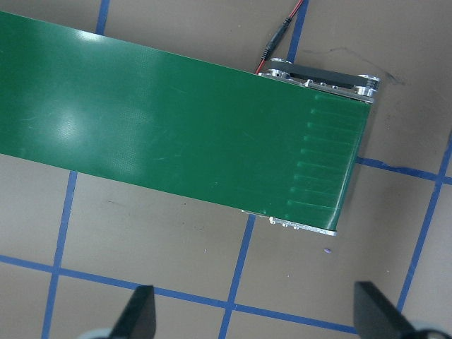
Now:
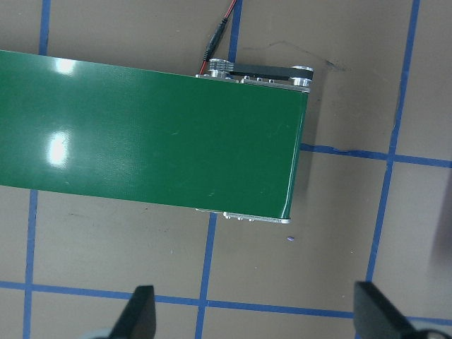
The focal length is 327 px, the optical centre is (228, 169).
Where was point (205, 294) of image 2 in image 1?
[233, 298]
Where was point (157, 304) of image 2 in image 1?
[184, 302]
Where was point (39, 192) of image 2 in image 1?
[78, 175]
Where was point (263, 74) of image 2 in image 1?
[325, 79]
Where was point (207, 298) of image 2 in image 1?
[235, 301]
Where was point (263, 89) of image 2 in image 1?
[326, 95]
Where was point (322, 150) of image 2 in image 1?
[371, 163]
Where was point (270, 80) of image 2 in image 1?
[334, 87]
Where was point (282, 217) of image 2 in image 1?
[329, 228]
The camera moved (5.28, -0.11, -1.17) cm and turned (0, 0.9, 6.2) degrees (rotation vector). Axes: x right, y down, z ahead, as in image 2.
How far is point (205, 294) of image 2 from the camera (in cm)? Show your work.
Match in image 1: (233, 298)
Lens distortion: small
With the camera's turn undone = (233, 298) rotated by (0, -0.9, -6.2) degrees = (242, 297)
Disparity in x = 242 - 205 = 37 px
Pixels from centre = 242 - 228 = 14 px
Depth = (focal length · move right - pixels from centre · move ahead) / disparity = (327 · 5.28 - 14 · (-1.17)) / 37 = (1726.56 - (-16.38)) / 37 = 1742.94 / 37 = 47.1 cm
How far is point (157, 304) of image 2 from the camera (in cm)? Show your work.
Match in image 1: (184, 302)
Lens distortion: small
With the camera's turn undone = (184, 302) rotated by (0, -0.9, -6.2) degrees = (193, 307)
Disparity in x = 193 - 157 = 36 px
Pixels from centre = 193 - 228 = -35 px
Depth = (focal length · move right - pixels from centre · move ahead) / disparity = (327 · 5.28 - (-35) · (-1.17)) / 36 = (1726.56 - 40.95) / 36 = 1685.61 / 36 = 46.8 cm
